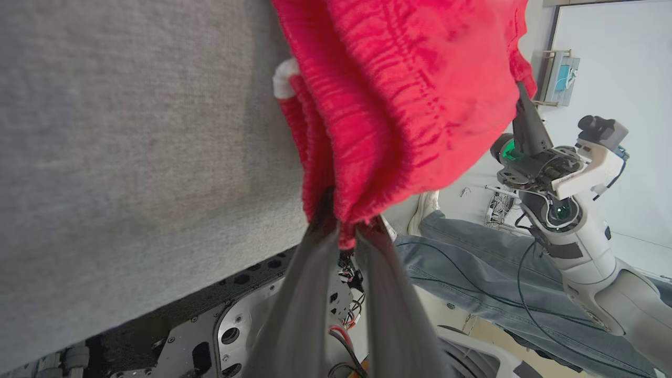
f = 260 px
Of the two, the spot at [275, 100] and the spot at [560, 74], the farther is the spot at [560, 74].
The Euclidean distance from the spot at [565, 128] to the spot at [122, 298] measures 3595 mm.
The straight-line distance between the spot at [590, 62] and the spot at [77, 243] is 3708 mm.
